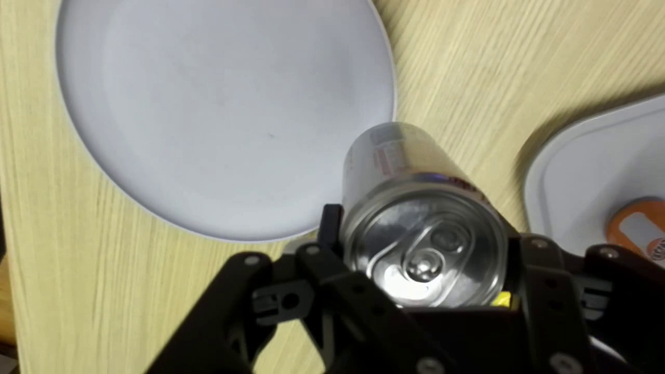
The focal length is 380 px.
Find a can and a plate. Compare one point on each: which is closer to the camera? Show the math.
Can: at (423, 234), depth ≈ 13.3 cm
Plate: at (225, 91), depth ≈ 30.4 cm
Compare the depths: 13.3 < 30.4
Closer: can
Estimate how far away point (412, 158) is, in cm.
15.5
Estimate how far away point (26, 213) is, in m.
0.379
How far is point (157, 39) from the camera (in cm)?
28.8
